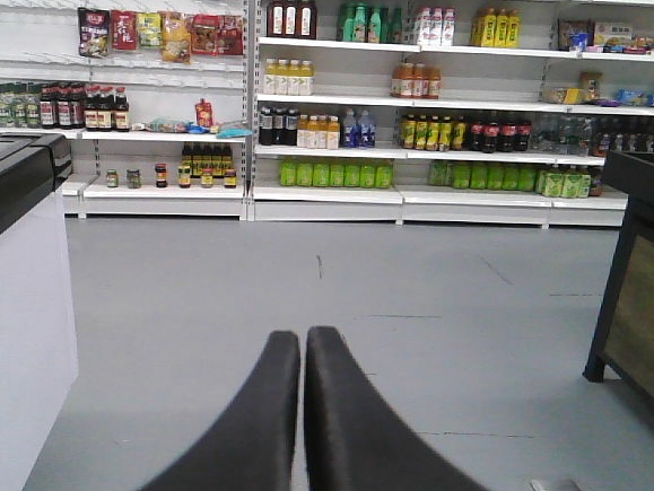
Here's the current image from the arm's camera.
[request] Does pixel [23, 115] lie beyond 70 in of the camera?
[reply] yep
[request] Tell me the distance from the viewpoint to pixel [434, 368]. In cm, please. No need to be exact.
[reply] 185 cm
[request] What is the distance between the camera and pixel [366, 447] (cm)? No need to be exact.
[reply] 8 cm
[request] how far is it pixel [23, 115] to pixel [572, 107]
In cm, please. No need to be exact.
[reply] 303 cm
